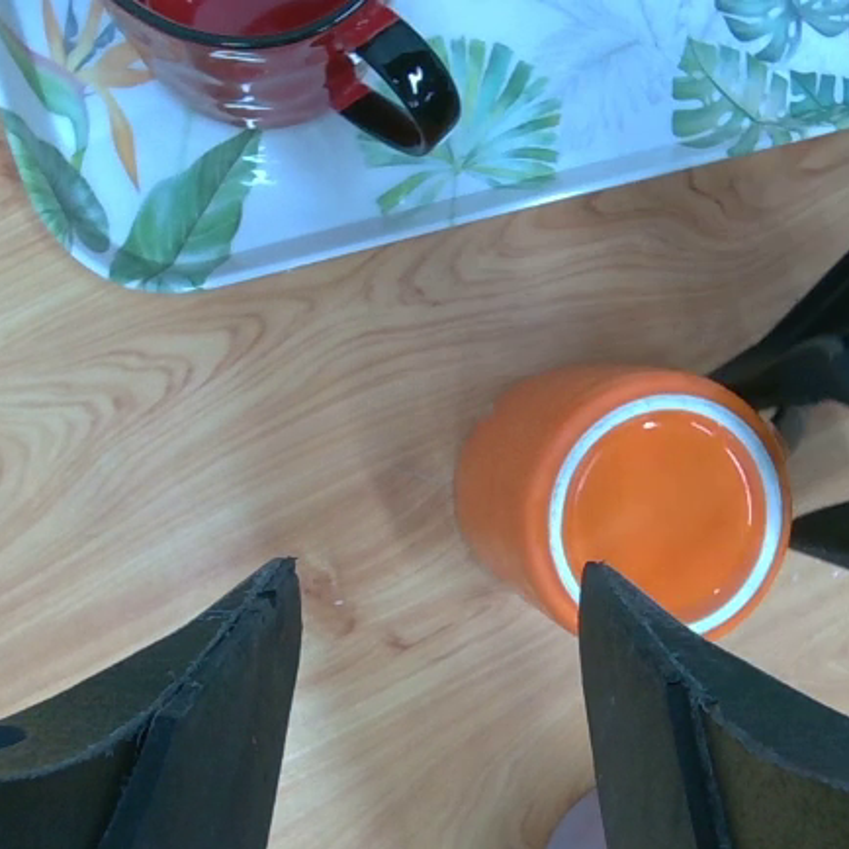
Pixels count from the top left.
To push the red mug at 249,57 off the nearer of the photo's left and right edges, which side of it do I poke, right or left?
A: left
B: right

B

Is the red mug at 249,57's pixel column index in the image higher than the handle at 415,122's?
A: yes
B: no

B

Measuring how far the handle at 415,122 is from the orange mug at 623,464, with the tape's end hooked on the orange mug at 623,464, which way does the tape run across the photo: left or right?
A: right
B: left

B

Would the orange mug at 623,464 have a smaller row number than the red mug at 249,57 in an image array where row 0 is the top?
A: yes
B: no

B

